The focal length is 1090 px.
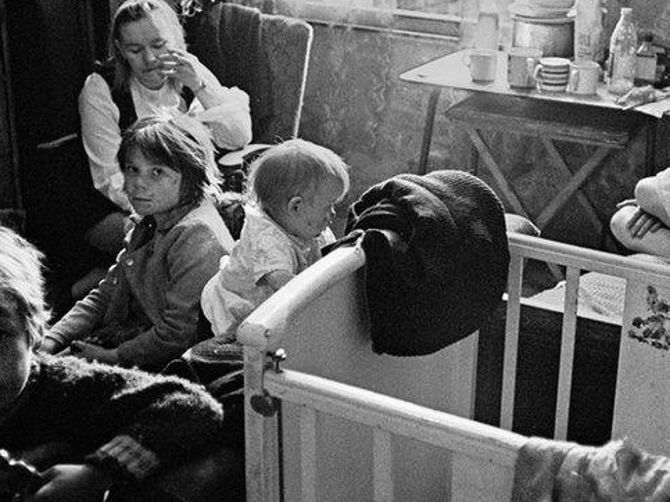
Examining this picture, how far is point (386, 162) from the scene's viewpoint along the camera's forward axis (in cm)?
444

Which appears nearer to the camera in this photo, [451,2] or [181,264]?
[181,264]

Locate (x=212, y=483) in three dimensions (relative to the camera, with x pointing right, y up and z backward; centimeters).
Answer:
(-16, -31, -149)

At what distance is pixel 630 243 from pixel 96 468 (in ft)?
5.83

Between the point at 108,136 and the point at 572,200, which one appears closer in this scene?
the point at 108,136

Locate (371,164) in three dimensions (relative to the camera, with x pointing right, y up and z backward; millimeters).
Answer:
(148, 356, -4470)

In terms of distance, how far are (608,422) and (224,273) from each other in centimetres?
91

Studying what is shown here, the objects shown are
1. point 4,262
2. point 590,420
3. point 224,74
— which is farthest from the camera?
point 224,74

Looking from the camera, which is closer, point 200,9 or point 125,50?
point 125,50

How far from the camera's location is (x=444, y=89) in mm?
3819

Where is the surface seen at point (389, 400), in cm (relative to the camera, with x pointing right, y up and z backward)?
(7, -19, -138)

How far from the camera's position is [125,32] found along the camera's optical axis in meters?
3.29

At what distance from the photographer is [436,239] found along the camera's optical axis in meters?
1.66

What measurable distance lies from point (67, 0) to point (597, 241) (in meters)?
2.03

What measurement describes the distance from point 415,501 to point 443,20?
2.65 meters

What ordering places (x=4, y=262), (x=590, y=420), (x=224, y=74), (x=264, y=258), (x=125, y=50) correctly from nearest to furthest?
(x=4, y=262)
(x=264, y=258)
(x=590, y=420)
(x=125, y=50)
(x=224, y=74)

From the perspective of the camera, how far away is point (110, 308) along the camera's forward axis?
226cm

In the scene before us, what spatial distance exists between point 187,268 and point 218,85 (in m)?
1.53

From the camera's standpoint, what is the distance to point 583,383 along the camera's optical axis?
7.56 feet

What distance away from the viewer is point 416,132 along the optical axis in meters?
4.33

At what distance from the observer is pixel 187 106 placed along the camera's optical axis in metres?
3.69

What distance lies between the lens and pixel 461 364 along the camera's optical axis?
1986 mm

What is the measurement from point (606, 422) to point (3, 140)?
7.98 ft
